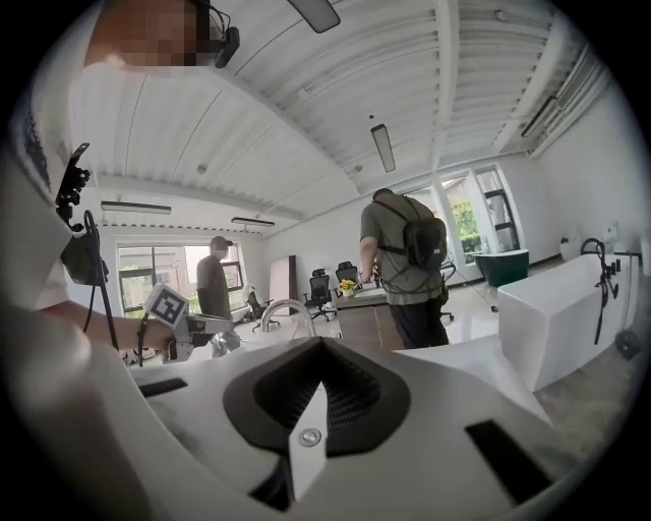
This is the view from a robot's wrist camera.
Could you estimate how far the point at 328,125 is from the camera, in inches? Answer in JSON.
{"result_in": 57.3}
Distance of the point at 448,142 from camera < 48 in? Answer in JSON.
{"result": false}
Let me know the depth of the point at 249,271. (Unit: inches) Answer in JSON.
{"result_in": 163.7}
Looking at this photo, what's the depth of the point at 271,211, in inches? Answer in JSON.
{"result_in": 122.7}
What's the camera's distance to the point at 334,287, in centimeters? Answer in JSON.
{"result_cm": 385.8}
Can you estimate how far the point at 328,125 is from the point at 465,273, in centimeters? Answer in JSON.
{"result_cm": 351.6}
